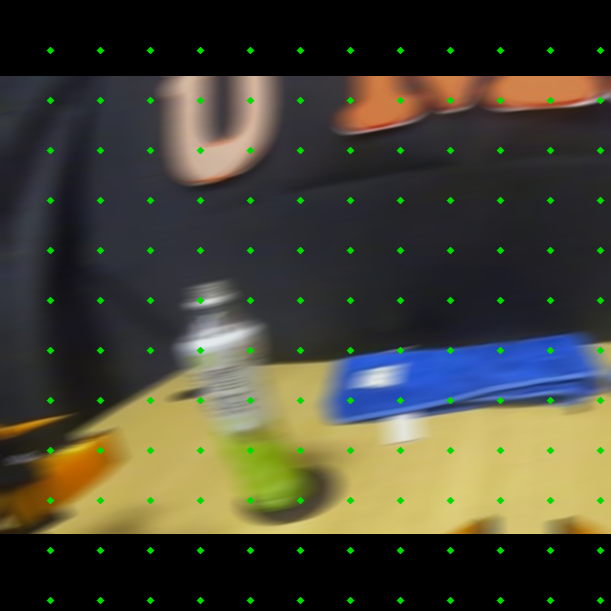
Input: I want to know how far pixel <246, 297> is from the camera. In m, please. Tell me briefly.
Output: Close to 0.813 metres.
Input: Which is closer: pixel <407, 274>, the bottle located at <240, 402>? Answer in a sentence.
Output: That would be the bottle located at <240, 402>.
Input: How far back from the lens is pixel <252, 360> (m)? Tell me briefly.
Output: Roughly 0.370 metres from the viewpoint.
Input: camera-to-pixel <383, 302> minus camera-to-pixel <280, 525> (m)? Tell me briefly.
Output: 0.373 metres farther.
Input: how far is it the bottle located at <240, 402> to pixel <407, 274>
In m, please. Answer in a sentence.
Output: My estimate is 0.428 metres.
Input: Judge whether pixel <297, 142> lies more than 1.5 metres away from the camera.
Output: nope
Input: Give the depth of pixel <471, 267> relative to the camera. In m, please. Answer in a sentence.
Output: It's 0.649 metres away.
